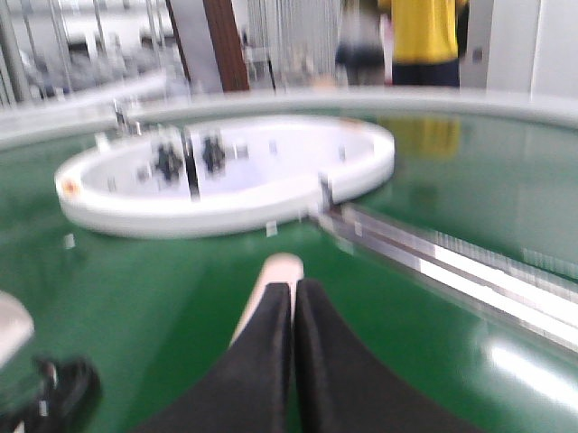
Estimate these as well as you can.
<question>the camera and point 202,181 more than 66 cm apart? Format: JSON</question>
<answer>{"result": true}</answer>
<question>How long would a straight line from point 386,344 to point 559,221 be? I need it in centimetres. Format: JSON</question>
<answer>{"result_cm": 34.9}</answer>
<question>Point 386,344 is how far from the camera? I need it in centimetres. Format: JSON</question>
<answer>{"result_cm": 38.6}</answer>
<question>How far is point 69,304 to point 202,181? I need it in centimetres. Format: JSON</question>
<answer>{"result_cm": 64.8}</answer>
